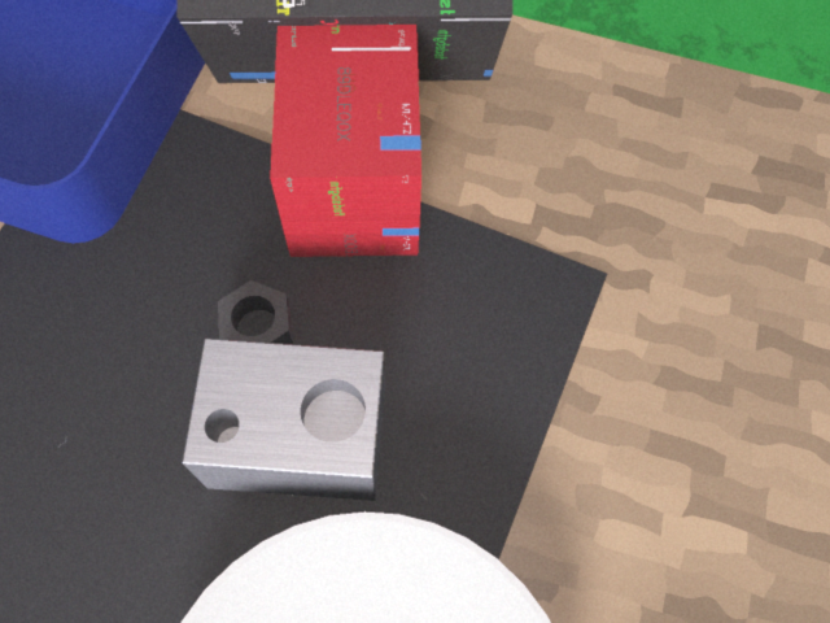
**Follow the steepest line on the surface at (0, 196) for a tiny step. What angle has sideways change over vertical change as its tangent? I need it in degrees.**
0

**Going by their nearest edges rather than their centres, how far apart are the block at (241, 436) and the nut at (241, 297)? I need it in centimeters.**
0.7

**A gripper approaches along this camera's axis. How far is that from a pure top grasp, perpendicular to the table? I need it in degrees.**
23

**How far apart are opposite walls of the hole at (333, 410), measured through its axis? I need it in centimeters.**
2.7

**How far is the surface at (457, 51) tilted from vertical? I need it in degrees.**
20

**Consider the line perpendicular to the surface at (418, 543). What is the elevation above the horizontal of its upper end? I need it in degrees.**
33

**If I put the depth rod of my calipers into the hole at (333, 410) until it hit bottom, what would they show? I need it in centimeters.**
1.5

